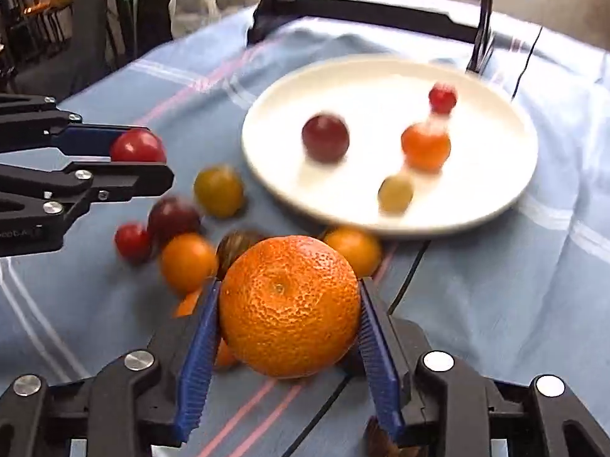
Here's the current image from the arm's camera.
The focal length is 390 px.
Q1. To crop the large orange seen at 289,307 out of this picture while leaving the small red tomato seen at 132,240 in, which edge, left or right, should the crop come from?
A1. Right.

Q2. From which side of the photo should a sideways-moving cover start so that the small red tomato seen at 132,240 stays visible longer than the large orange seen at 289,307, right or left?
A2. Right.

